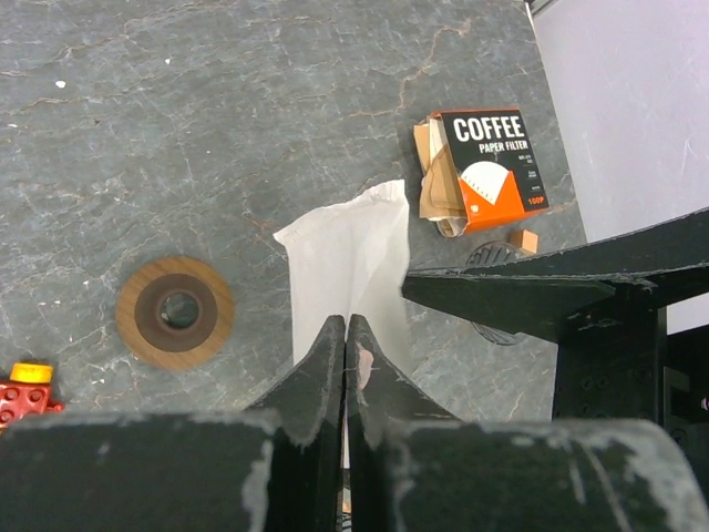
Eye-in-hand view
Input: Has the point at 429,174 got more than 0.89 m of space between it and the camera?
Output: No
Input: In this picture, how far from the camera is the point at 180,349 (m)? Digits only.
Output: 0.417
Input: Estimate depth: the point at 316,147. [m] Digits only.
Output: 0.524
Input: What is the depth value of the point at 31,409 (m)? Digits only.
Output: 0.352
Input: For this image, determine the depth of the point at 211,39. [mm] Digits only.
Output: 490
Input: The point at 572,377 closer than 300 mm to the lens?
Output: Yes
